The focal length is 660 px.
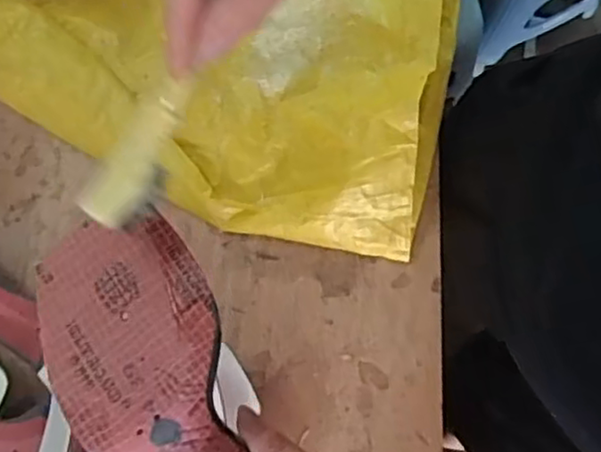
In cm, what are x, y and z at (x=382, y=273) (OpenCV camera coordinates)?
(8.0, 4.4, 64.4)

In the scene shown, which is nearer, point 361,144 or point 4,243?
point 361,144

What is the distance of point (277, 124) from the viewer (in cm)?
64.6

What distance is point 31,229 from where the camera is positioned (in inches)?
26.14

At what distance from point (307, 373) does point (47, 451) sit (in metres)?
0.229

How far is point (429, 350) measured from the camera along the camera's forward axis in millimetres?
632

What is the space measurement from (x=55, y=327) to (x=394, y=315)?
367mm

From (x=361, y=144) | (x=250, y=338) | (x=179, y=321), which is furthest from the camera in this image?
(x=250, y=338)

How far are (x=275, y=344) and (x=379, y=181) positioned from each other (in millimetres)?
184

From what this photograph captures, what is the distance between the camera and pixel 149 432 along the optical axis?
0.326 meters

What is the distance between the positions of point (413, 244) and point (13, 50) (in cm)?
43.2

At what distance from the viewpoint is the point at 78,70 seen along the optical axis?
63.6 centimetres

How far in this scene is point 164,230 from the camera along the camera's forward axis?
0.352 m

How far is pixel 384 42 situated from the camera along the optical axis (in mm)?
634

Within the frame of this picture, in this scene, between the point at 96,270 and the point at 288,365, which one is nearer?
the point at 96,270

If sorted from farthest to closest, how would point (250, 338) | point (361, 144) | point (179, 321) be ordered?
point (250, 338)
point (361, 144)
point (179, 321)

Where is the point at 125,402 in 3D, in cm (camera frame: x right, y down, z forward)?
(-8.3, 8.2, 32.6)

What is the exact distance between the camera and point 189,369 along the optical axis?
0.328 meters

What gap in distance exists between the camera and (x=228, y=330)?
0.641m

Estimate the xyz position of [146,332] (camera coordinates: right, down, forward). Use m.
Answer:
(-0.075, 0.051, 0.333)

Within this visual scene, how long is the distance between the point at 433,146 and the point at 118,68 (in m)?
0.320

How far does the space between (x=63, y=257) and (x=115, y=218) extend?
0.194 ft

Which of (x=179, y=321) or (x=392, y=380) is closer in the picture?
(x=179, y=321)
